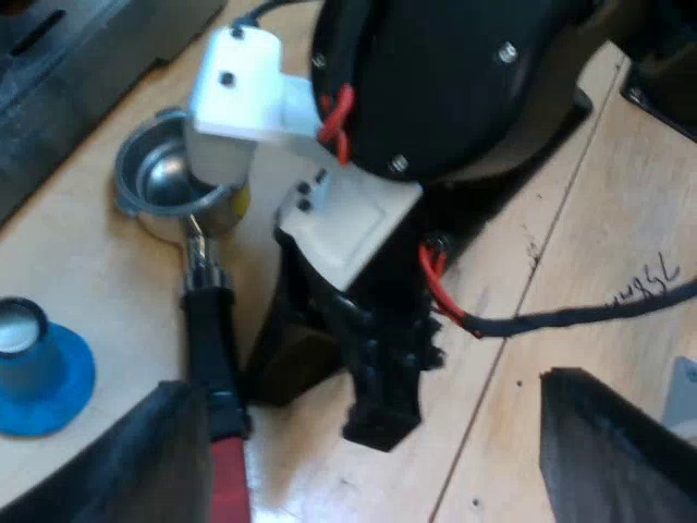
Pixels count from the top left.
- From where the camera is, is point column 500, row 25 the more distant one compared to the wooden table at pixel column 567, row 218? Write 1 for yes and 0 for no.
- 0
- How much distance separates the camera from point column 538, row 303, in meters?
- Looks like 0.388 meters.
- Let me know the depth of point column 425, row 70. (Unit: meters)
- 0.168 meters, roughly.
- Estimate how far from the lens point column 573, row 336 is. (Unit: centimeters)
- It's 38.4 centimeters away.
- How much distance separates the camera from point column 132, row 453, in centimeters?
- Estimated at 9.0 centimeters.
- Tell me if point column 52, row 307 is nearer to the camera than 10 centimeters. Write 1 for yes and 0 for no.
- 0
